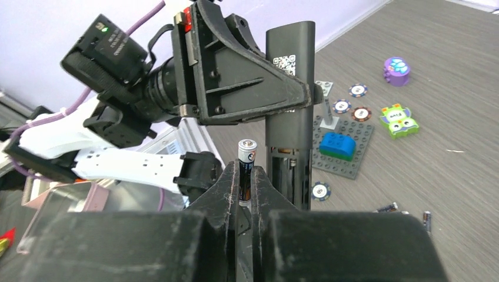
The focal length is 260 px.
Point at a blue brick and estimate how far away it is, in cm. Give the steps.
Position in the image: (337, 144)
Edge pixels: (320, 141), (354, 150)
Size in the image = √((354 - 320)² + (150 - 141)²) = 35 px
Physical size ≈ 6.4 cm
Distance = focal length × physical size / size in the image = 260 × 6.4 / 35 = 47.5 cm
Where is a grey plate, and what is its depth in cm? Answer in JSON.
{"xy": [353, 161], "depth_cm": 49.4}
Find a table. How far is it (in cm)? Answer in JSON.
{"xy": [459, 176], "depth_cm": 42.1}
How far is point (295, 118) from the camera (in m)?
0.180
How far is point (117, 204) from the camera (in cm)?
68.4
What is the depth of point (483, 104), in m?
0.470
